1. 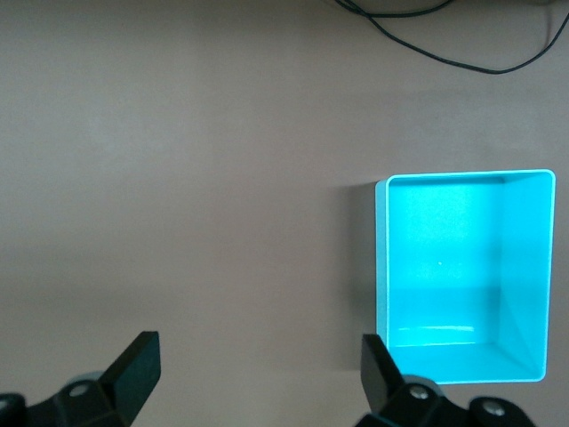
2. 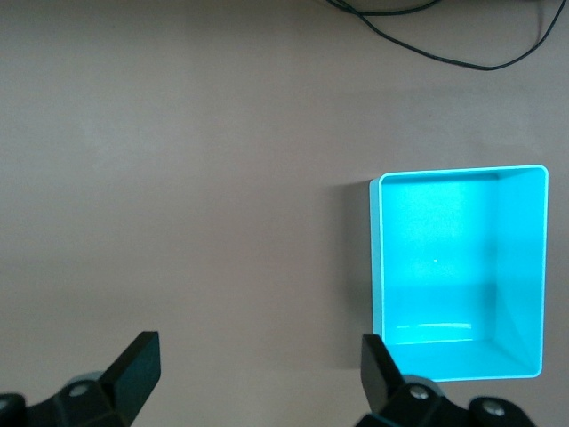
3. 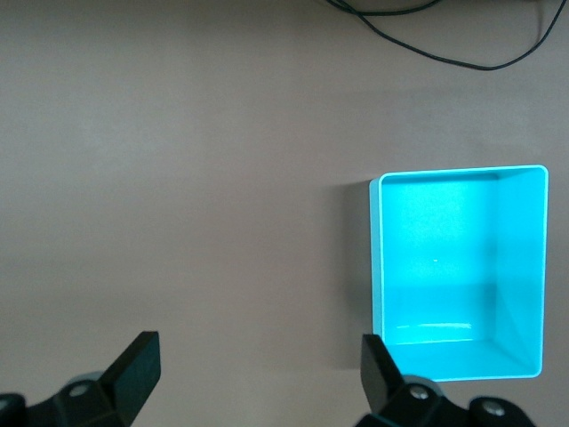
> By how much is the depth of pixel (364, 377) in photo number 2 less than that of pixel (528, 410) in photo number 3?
49.4 centimetres
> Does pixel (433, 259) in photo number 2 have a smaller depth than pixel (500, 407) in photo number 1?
nope
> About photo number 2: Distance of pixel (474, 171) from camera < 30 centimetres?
nope
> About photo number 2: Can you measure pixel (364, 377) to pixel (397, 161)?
49.6 centimetres
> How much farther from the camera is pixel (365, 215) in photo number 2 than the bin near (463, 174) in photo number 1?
10.3 centimetres
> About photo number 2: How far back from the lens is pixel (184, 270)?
60.8 centimetres
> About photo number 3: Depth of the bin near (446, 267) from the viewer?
60.6 centimetres
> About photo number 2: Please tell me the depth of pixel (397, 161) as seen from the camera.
58.5 centimetres
